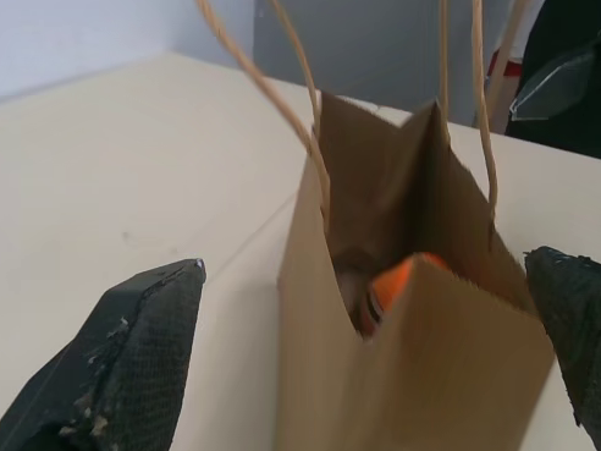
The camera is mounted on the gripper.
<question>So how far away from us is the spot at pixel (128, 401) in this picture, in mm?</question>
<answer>66 mm</answer>
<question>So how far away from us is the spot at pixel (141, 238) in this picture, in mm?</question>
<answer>392 mm</answer>
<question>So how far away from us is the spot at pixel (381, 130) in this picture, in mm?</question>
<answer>286 mm</answer>
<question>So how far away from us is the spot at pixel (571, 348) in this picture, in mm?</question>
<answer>78 mm</answer>
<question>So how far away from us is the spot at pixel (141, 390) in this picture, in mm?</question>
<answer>69 mm</answer>
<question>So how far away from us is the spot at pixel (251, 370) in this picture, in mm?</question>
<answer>292 mm</answer>
